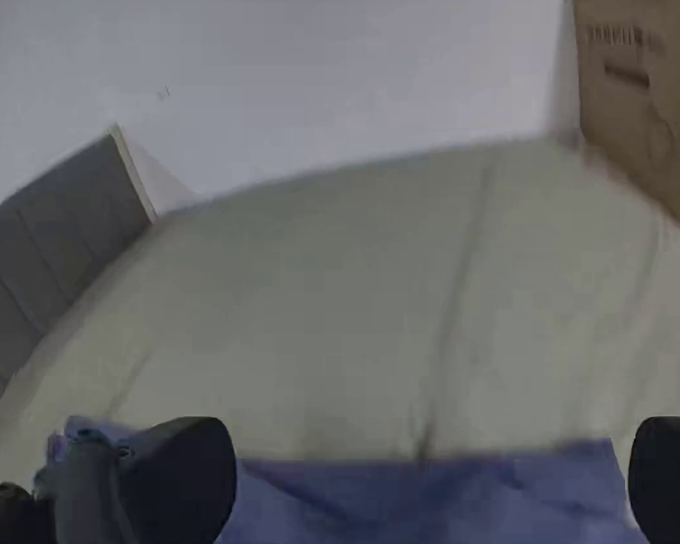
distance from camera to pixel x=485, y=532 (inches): 9.0
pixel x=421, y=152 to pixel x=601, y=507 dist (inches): 37.6
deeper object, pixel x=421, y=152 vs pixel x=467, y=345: pixel x=421, y=152
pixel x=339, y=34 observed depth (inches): 34.1
